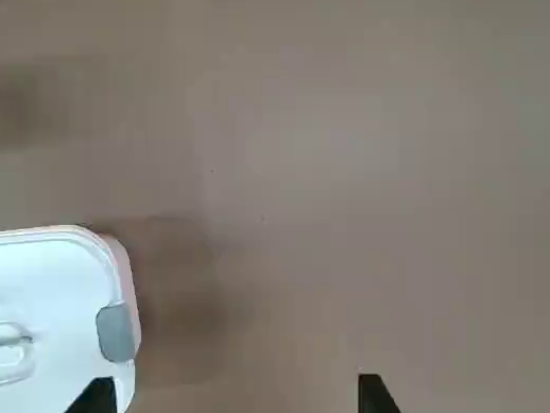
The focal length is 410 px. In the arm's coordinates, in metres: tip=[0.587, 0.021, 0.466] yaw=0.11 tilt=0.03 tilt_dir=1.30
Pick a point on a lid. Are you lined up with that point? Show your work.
Lid: pixel (9, 327)
Going straight down, the gripper lands at: (255, 244)
Gap right in the image ≈ -0.276 m
Gap up in the image ≈ -0.074 m
Image right, in the arm's axes = (cos(yaw), sin(yaw)) = (cos(0.11), sin(0.11)) = (0.994, 0.110)
Image up, in the arm's axes = (-sin(yaw), cos(yaw)) = (-0.110, 0.994)
Move = gap right · image right + gap up · image up = -0.276 · (0.994, 0.110) + (-0.074) · (-0.110, 0.994) = (-0.266, -0.104) m
New position = tip + move = (0.587, 0.021) + (-0.266, -0.104) = (0.321, -0.083) m
Distance to move = √((-0.266)² + (-0.104)²) = 0.286 m
Lined up (within 0.02 m)? 0.286 ≥ 0.02, so no
